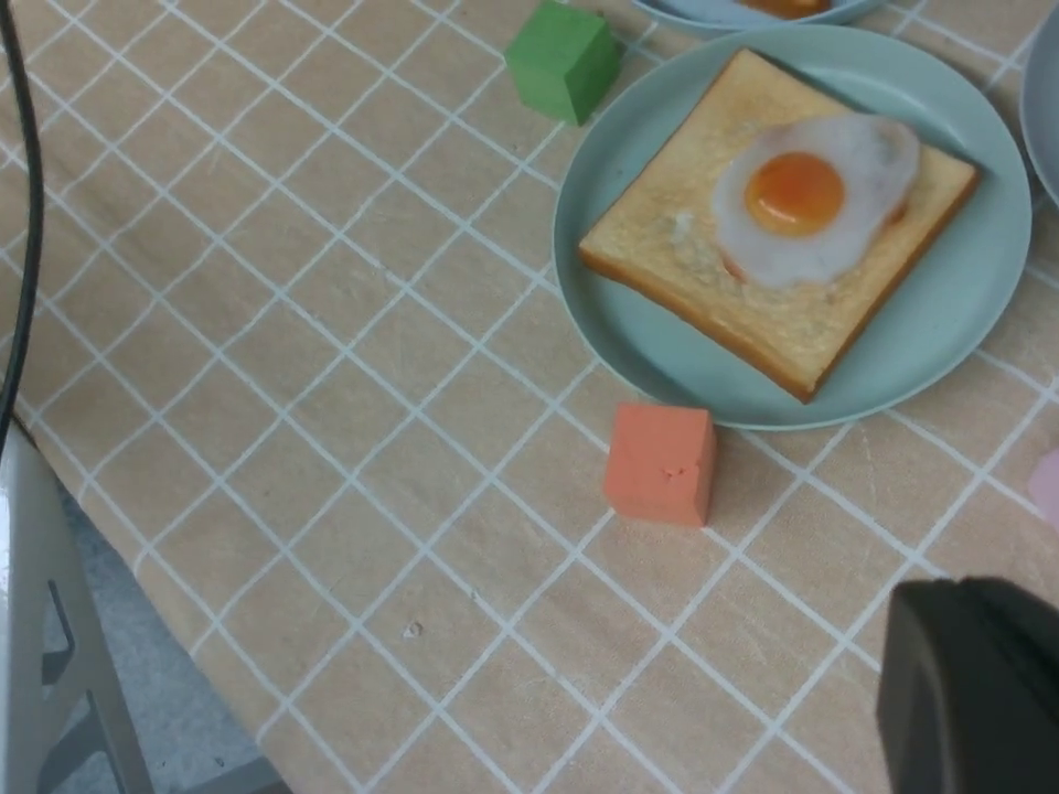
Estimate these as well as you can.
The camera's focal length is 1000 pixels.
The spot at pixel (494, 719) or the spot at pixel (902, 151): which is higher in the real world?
the spot at pixel (902, 151)

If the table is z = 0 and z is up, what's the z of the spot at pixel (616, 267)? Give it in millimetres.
18 mm

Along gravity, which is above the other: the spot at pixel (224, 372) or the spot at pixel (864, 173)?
the spot at pixel (864, 173)

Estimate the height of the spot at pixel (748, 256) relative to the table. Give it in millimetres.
20 mm

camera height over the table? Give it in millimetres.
374 mm

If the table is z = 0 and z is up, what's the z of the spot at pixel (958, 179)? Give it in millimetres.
19 mm

